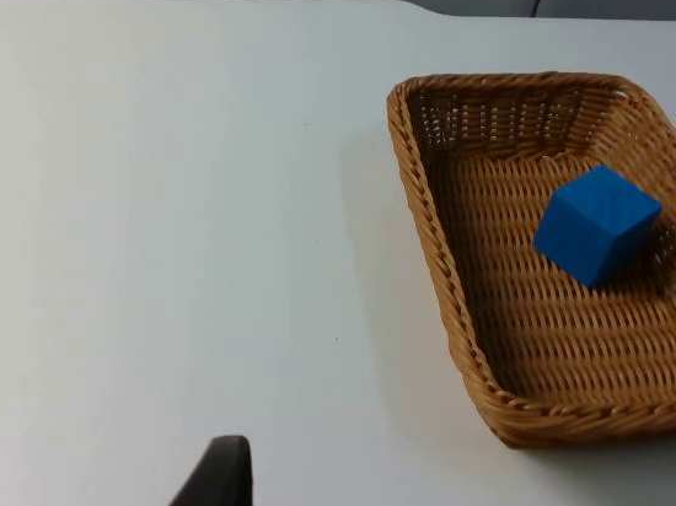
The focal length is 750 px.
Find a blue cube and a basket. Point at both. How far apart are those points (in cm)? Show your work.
Blue cube: pixel (595, 227), depth ≈ 47.6 cm
Basket: pixel (562, 362), depth ≈ 46.8 cm
Difference across the image ≈ 8.7 cm
Depth difference = 47.6 - 46.8 = 0.8 cm
Straight-line distance = sqrt(difference across the image^2 + depth difference^2) = sqrt(8.7^2 + 0.8^2) = 8.7 cm
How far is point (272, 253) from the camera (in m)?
0.535
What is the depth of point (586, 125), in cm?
58.9
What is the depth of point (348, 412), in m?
0.453
